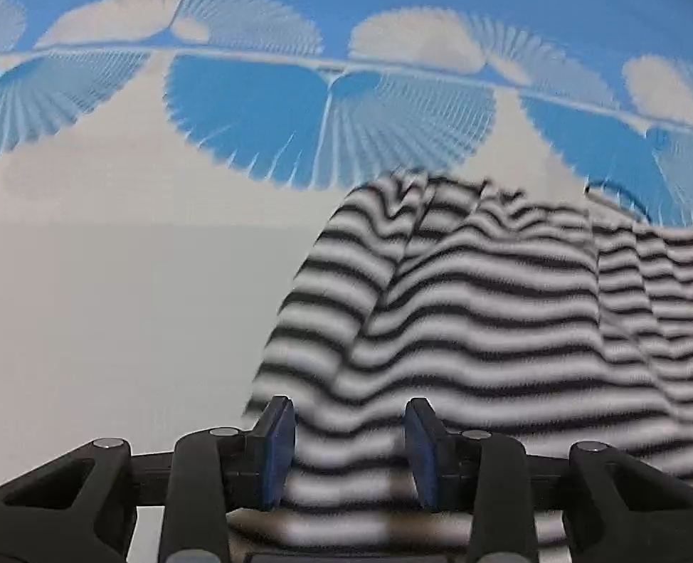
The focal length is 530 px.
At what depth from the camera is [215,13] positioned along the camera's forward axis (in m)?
0.454

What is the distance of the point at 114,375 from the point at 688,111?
1.932 ft

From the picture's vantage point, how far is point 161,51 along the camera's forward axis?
0.404 metres

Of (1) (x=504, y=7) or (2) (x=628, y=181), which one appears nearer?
(2) (x=628, y=181)

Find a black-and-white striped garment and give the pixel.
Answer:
(580, 318)

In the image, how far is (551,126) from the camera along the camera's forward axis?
40.2cm

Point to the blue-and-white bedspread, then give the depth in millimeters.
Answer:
[11,303], 249 millimeters

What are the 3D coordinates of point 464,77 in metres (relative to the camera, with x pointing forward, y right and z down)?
(0.428, 0.103, -0.177)

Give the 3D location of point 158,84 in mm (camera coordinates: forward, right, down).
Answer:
(374, -147, -153)

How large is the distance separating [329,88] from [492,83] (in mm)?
148

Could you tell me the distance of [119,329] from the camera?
0.248 metres

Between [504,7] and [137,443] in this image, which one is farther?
[504,7]

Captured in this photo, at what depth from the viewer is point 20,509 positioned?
0.203 feet

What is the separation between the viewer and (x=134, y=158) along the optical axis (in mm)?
322

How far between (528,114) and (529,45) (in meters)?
0.140

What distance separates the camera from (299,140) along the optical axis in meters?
0.348

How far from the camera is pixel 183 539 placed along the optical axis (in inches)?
2.53

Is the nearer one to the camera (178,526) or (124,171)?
(178,526)

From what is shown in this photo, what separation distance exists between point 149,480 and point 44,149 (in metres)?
0.317
